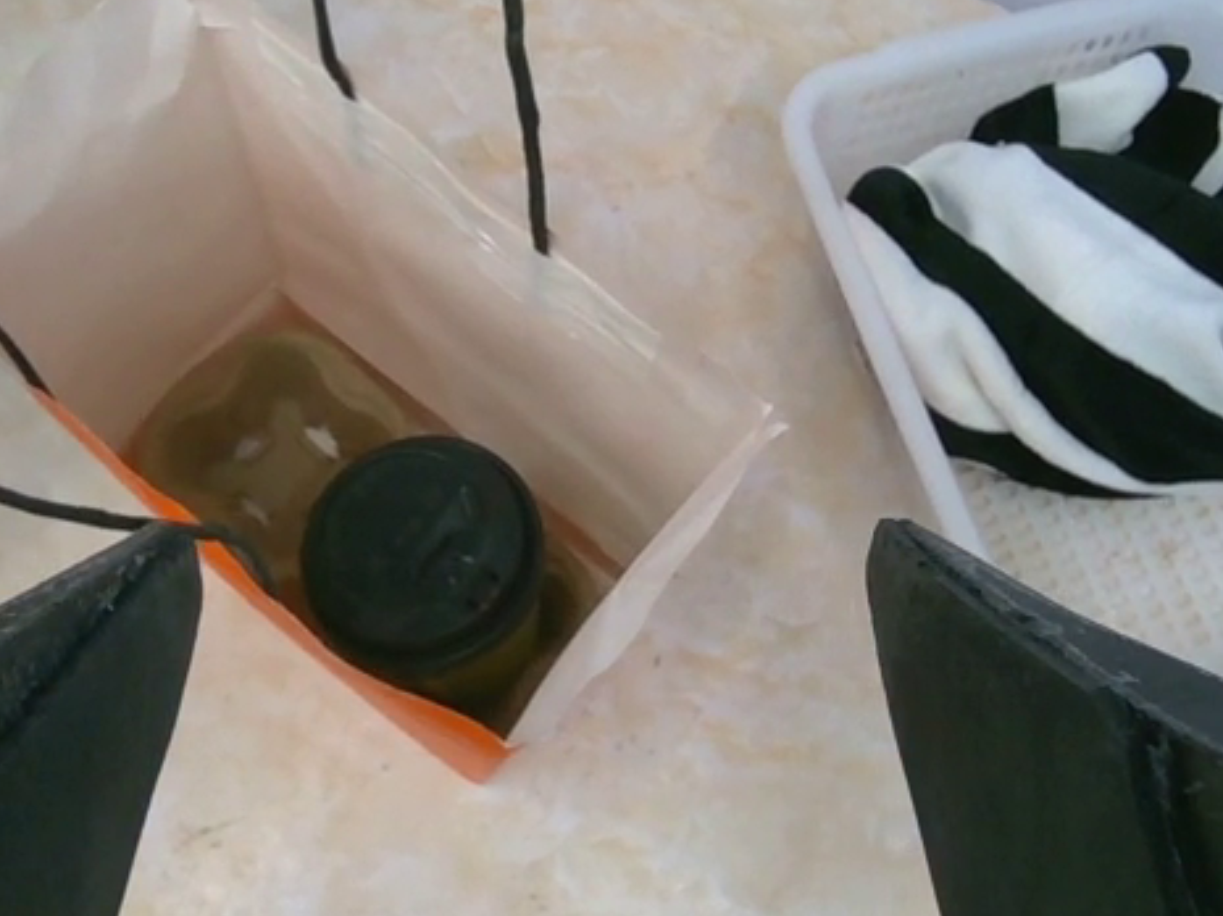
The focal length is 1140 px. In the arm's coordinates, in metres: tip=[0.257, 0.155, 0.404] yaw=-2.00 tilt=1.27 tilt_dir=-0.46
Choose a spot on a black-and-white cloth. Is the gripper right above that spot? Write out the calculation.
Black-and-white cloth: at (1155, 259)
Where the gripper would land: (460, 766)
Offset right in the picture ≈ 0.274 m
Offset up in the picture ≈ 0.188 m
Picture right, in the arm's axes = (cos(yaw), sin(yaw)) = (cos(-2.00), sin(-2.00)) = (-0.416, -0.909)
Picture up, in the arm's axes = (-sin(yaw), cos(yaw)) = (0.909, -0.416)
Move = offset right * picture right + offset up * picture up = 0.274 * (-0.416, -0.909) + 0.188 * (0.909, -0.416) = (0.057, -0.327) m
Target = tip + move = (0.257, 0.155) + (0.057, -0.327) = (0.314, -0.172) m
Length of the move = sqrt(0.057^2 + (-0.327)^2) = 0.332 m
Lined up (within 0.02 m)? 0.332 >= 0.02, so no
